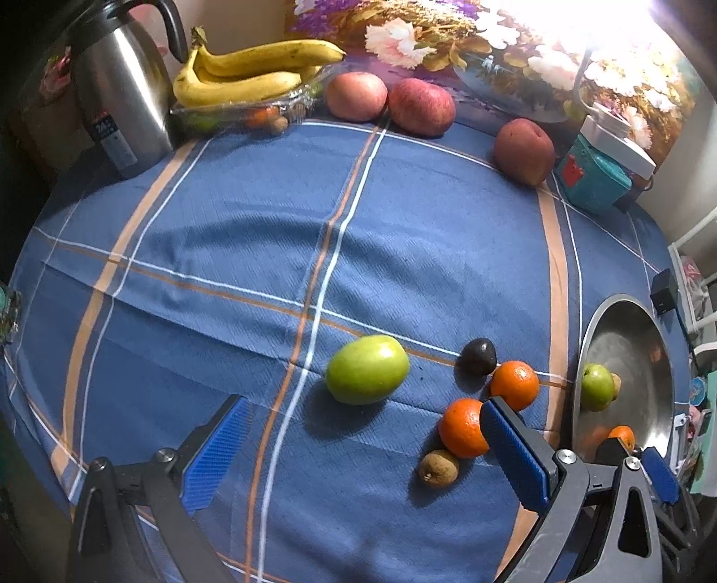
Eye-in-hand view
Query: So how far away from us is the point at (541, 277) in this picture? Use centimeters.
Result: about 21.3 centimeters
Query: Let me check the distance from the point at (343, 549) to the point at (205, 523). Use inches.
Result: about 4.1 inches
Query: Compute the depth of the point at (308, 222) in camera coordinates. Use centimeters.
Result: about 20.7 centimeters
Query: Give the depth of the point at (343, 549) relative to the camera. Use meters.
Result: about 0.139 meters
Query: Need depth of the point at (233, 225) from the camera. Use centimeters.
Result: about 20.5 centimeters
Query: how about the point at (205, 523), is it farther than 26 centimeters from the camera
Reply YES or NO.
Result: NO
